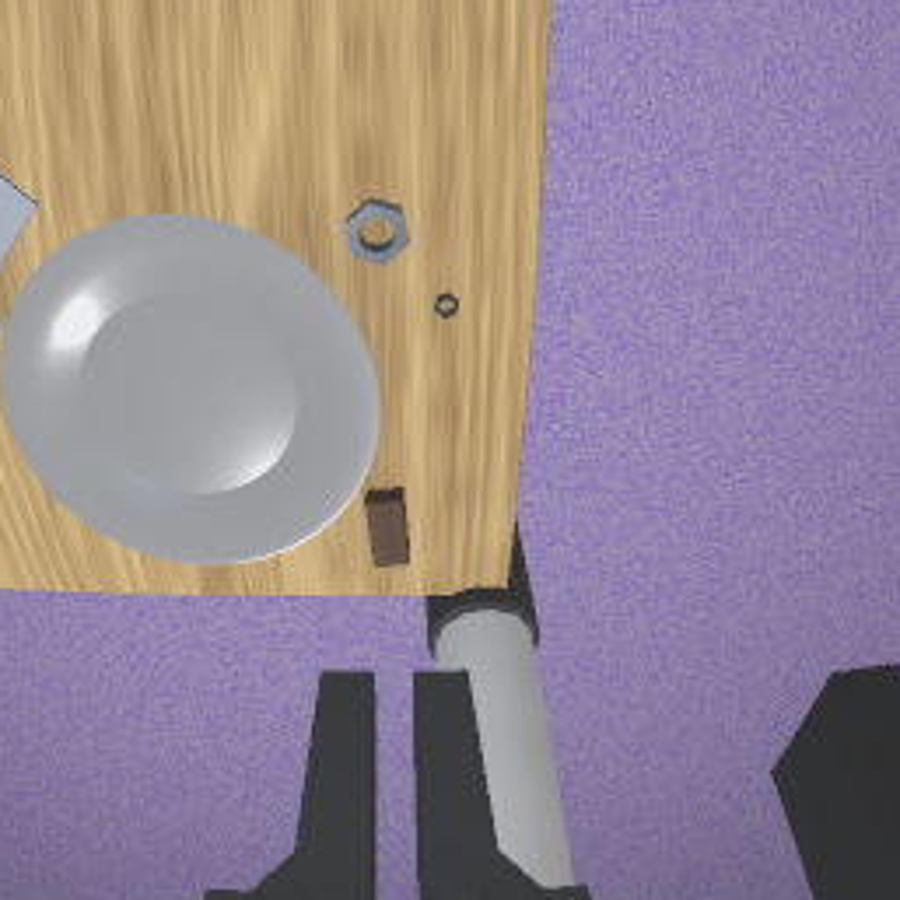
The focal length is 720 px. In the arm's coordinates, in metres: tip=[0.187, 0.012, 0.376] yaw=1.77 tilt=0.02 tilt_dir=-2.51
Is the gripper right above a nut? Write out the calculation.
Nut: at (383, 250)
Spot straight below the gripper: (397, 240)
Error right in the image ≈ -0.007 m
Error up in the image ≈ -0.007 m
Image right, in the arm's axes = (cos(yaw), sin(yaw)) = (cos(1.77), sin(1.77)) = (-0.198, 0.980)
Image up, in the arm's axes = (-sin(yaw), cos(yaw)) = (-0.980, -0.198)
Move = error right * image right + error up * image up = -0.007 * (-0.198, 0.980) + (-0.007) * (-0.980, -0.198) = (0.008, -0.005) m
New position = tip + move = (0.187, 0.012) + (0.008, -0.005) = (0.195, 0.007) m
Distance to move = sqrt(0.008^2 + (-0.005)^2) = 0.009 m
Lined up (within 0.02 m)? 0.009 < 0.02, so yes
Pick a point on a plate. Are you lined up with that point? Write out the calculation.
Plate: at (190, 390)
Spot straight below the gripper: (397, 240)
Error right in the image ≈ -0.132 m
Error up in the image ≈ -0.098 m
Image right, in the arm's axes = (cos(yaw), sin(yaw)) = (cos(1.77), sin(1.77)) = (-0.198, 0.980)
Image up, in the arm's axes = (-sin(yaw), cos(yaw)) = (-0.980, -0.198)
Move = error right * image right + error up * image up = -0.132 * (-0.198, 0.980) + (-0.098) * (-0.980, -0.198) = (0.122, -0.110) m
New position = tip + move = (0.187, 0.012) + (0.122, -0.110) = (0.309, -0.098) m
Distance to move = sqrt(0.122^2 + (-0.110)^2) = 0.164 m
Lined up (within 0.02 m)? 0.164 >= 0.02, so no
